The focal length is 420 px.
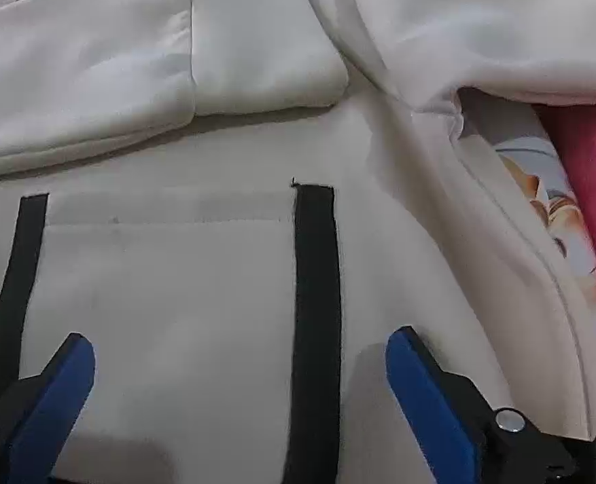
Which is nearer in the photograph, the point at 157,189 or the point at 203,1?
the point at 157,189

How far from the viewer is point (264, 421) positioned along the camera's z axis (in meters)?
0.113

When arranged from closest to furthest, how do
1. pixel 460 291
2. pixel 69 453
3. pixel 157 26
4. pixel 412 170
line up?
pixel 69 453, pixel 460 291, pixel 412 170, pixel 157 26

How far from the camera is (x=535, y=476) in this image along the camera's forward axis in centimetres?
5.9

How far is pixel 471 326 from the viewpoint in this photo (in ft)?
0.404

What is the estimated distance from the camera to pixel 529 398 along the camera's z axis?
0.111 meters

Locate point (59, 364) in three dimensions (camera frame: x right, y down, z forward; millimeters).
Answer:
(-57, 30, 86)

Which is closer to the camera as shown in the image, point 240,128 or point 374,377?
point 374,377

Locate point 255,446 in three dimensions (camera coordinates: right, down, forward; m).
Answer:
(-0.011, 0.059, 0.110)

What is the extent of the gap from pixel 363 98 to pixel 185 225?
9.3 centimetres

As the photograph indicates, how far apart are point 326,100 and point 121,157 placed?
3.41 inches

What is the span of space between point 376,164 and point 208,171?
63 millimetres

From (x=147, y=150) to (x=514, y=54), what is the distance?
0.163 meters

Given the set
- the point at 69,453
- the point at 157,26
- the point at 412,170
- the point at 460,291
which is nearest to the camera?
the point at 69,453

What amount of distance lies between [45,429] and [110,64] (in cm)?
15.4

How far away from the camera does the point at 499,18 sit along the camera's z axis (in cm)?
17.1

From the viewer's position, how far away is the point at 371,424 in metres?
0.114

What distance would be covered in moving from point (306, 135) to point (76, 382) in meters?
0.122

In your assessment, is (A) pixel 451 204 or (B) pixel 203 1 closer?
(A) pixel 451 204

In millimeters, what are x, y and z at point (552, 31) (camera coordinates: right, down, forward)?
(138, -106, 169)

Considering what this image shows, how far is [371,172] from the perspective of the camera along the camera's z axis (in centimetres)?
15.2

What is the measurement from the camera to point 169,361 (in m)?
0.119

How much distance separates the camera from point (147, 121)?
15.0 cm
